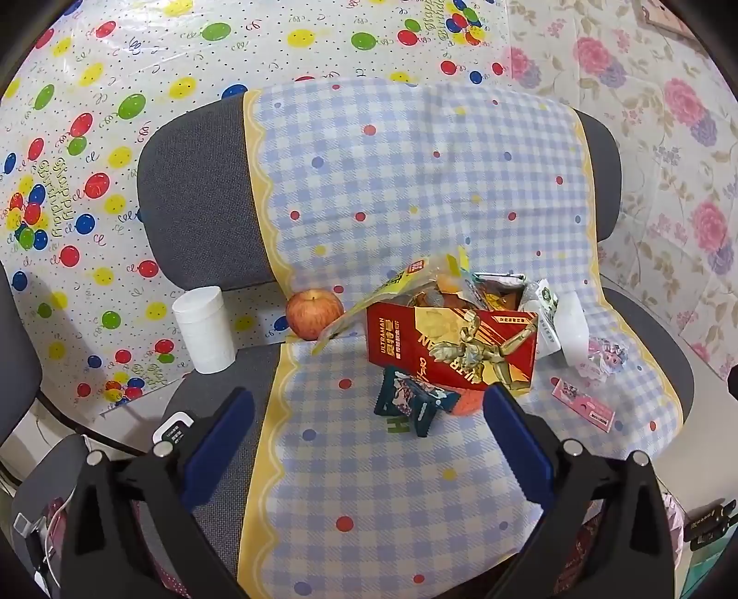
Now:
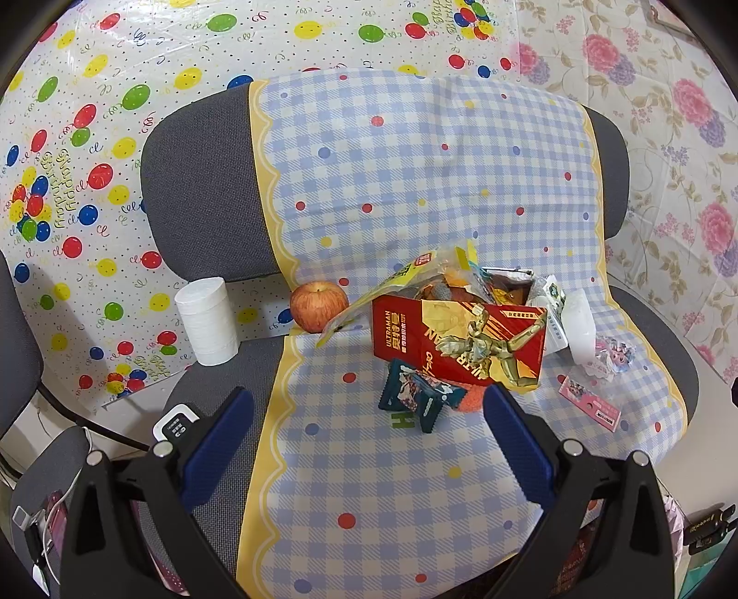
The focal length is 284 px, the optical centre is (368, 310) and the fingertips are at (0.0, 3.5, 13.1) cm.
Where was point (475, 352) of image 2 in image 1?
[468, 357]
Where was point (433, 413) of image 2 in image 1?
[427, 417]
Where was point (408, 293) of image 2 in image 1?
[402, 300]
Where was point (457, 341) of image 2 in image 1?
[450, 347]
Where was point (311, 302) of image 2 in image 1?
[306, 309]
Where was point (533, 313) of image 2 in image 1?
[524, 318]
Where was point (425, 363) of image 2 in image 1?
[418, 369]
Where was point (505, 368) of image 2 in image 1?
[498, 372]
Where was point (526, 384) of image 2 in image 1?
[518, 387]
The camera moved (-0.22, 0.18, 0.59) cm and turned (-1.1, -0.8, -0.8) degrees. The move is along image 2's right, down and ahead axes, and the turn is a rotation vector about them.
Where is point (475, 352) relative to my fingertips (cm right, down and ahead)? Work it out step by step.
Same point in image 1: (468, 357)
Lens distortion: small
Without the rotation = (468, 357) rotated by (1.1, 0.8, 0.8) degrees = (472, 353)
Parallax in x = 472 − 475 = -3 px, too small to triangulate
Depth by eye ≈ 25.1 cm
Right of the camera ≈ 10.1 cm
Down from the camera ≈ 3.9 cm
From the fingertips = (right, down, depth) − fingertips = (10.1, 3.9, 25.1) − (0.0, 3.5, 13.1) = (10.1, 0.4, 12.0) cm
Between the fingers? no
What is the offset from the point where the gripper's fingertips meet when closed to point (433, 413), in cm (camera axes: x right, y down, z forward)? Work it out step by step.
Same point in image 1: (427, 417)
Lens distortion: small
Without the rotation = (427, 417) rotated by (1.1, 0.8, 0.8) degrees = (429, 412)
Parallax in x = 429 − 433 = -4 px, too small to triangulate
Depth by eye ≈ 24.9 cm
Right of the camera ≈ 6.1 cm
Down from the camera ≈ 9.6 cm
From the fingertips = (right, down, depth) − fingertips = (6.1, 9.6, 24.9) − (0.0, 3.5, 13.1) = (6.1, 6.1, 11.8) cm
Between the fingers? no
